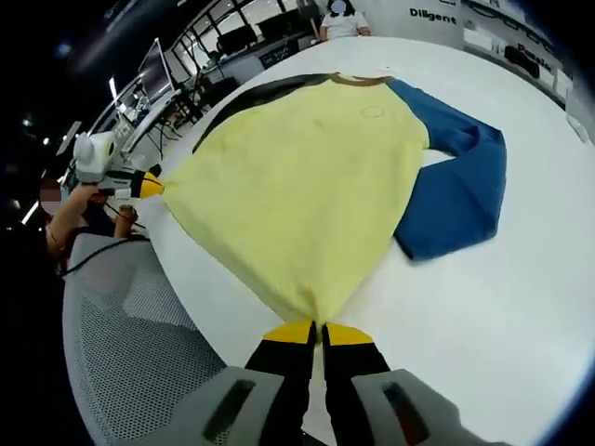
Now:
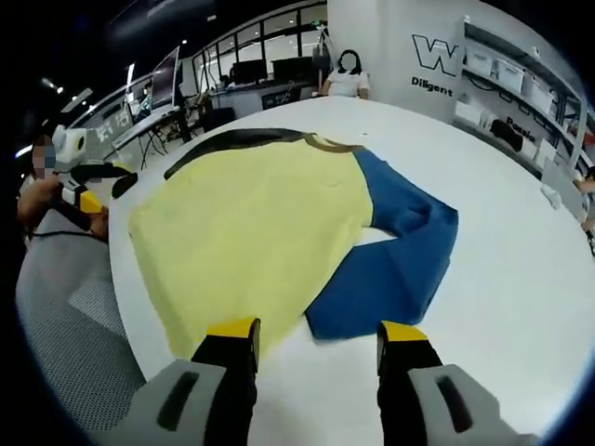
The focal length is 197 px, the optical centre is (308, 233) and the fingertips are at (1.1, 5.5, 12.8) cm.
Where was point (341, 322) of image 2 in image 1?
[432, 239]
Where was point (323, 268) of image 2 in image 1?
[399, 193]
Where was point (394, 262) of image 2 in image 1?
[460, 180]
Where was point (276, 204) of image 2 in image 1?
[328, 144]
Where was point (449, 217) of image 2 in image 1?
[495, 138]
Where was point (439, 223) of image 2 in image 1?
[488, 143]
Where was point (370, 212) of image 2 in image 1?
[426, 134]
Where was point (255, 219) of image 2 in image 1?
[311, 162]
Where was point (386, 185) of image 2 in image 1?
[429, 110]
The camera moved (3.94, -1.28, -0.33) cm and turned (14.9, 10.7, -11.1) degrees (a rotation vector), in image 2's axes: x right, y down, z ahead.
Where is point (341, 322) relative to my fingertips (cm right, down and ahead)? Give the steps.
In image 1: (432, 239)
Lens distortion: too large to triangulate
Depth by eye ≈ 14.6 cm
Right of the camera ≈ 2.7 cm
Down from the camera ≈ 7.2 cm
From the fingertips = (right, down, depth) - fingertips = (2.7, 7.2, 14.6) - (1.1, 5.5, 12.8) = (1.6, 1.7, 1.8) cm
Is that point where the fingertips would close? no
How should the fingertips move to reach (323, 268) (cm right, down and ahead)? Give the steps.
In image 1: (399, 193)
Lens distortion: too large to triangulate
Depth by eye ≈ 18.0 cm
Right of the camera = (x - centre x) * depth / focal length = (323 - 308) * 18.0 / 197 = 1.4 cm
Down from the camera = (y - centre y) * depth / focal length = (268 - 233) * 18.0 / 197 = 3.2 cm
From the fingertips = (right, down, depth) - fingertips = (1.4, 3.2, 18.0) - (1.1, 5.5, 12.8) = (0.3, -2.3, 5.2) cm
Is that point where the fingertips would close? no
